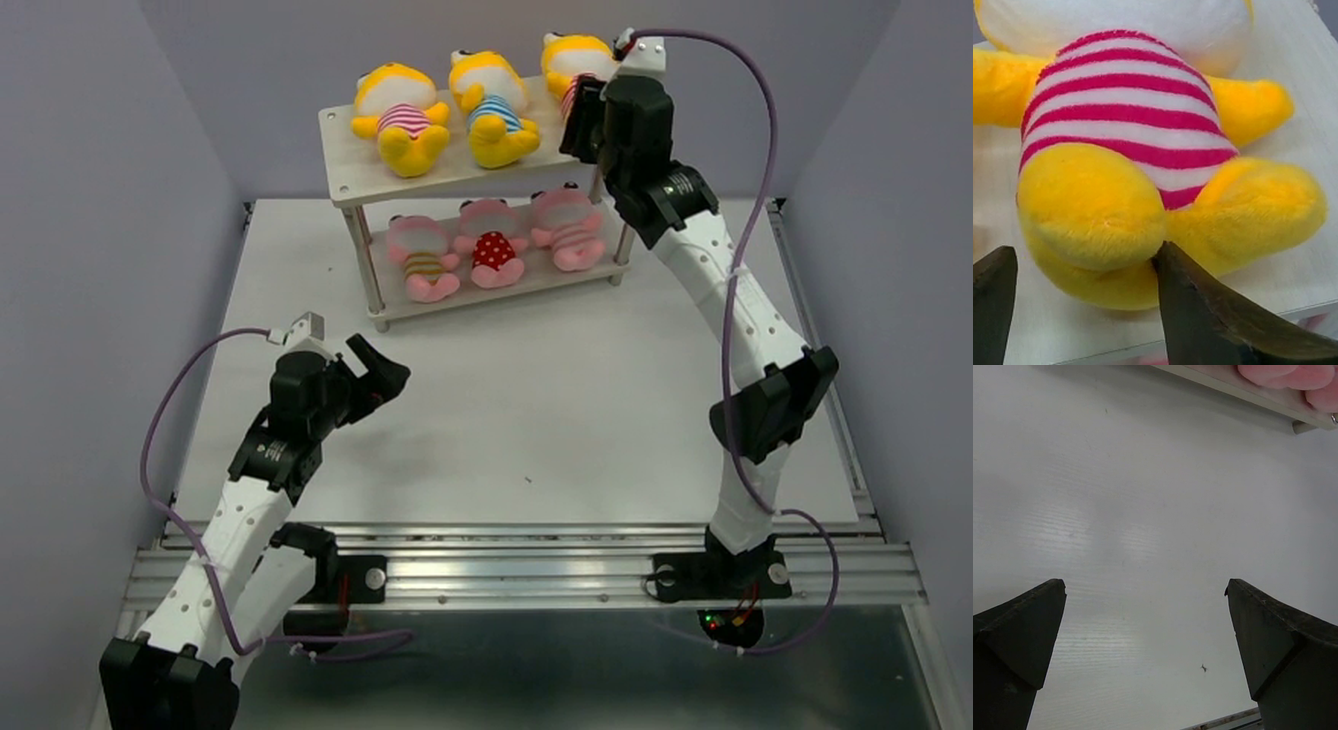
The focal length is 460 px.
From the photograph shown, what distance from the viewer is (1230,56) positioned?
0.201 meters

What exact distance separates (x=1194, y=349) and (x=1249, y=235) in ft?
0.193

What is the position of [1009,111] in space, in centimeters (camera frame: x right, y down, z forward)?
(-5.6, -2.7, 17.0)

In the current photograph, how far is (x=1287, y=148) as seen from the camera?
0.685 ft

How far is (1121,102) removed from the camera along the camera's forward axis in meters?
0.151

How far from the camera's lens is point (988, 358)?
0.344ft

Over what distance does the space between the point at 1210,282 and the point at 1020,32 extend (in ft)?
0.400

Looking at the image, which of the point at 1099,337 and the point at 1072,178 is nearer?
the point at 1072,178

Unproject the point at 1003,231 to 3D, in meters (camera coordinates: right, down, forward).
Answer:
(-0.068, 0.022, 0.198)

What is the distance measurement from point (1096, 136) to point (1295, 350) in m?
0.096

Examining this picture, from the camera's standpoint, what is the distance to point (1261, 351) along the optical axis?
6.2 cm

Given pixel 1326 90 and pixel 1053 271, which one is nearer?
pixel 1053 271

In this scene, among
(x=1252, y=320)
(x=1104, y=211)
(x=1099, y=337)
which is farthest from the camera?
(x=1099, y=337)

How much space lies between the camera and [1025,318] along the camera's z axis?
17.7 centimetres

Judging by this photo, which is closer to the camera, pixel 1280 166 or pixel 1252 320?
pixel 1252 320

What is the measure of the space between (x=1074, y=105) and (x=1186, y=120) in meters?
0.037

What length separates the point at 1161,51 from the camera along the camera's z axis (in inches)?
6.60

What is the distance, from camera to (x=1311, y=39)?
243 millimetres

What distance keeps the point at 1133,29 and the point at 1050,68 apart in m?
0.035

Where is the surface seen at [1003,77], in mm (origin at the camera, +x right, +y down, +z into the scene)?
(-56, -39, 163)

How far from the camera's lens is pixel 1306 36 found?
244mm

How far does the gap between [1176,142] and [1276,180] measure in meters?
0.033

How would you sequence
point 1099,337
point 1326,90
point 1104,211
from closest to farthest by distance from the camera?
point 1104,211 → point 1099,337 → point 1326,90
